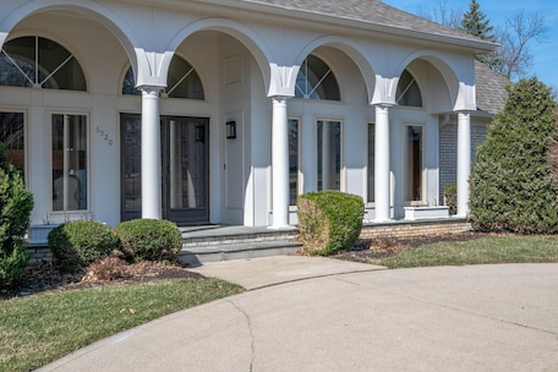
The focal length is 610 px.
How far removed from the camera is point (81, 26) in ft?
36.5

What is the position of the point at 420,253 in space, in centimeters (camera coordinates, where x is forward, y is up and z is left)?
(1032, -114, -238)

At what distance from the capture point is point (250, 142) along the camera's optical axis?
1219 centimetres

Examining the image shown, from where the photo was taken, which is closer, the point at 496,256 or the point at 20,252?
the point at 20,252

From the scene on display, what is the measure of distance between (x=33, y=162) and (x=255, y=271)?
4.71 metres

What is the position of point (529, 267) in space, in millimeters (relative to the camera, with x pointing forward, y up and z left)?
(9443, -1246, -3834)

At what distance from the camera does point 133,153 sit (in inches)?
468

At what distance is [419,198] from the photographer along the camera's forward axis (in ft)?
50.6

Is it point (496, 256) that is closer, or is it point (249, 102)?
point (496, 256)

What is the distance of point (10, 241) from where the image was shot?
22.8 feet

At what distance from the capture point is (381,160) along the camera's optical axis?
1266 cm

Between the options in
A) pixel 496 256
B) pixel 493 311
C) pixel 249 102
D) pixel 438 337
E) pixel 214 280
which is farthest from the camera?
pixel 249 102

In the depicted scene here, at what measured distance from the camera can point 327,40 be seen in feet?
39.3

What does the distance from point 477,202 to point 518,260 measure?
366 cm

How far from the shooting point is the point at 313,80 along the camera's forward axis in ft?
43.9

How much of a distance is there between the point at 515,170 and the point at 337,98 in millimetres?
4094

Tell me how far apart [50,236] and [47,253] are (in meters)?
0.77

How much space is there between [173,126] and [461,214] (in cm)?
681

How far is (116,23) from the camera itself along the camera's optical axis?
31.4 ft

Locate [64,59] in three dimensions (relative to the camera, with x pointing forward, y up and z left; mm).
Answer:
(11086, 2338, 3964)

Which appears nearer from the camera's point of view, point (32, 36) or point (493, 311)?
point (493, 311)

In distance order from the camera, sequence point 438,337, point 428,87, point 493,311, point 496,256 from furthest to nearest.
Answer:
point 428,87 > point 496,256 > point 493,311 > point 438,337

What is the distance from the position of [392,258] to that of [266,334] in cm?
467
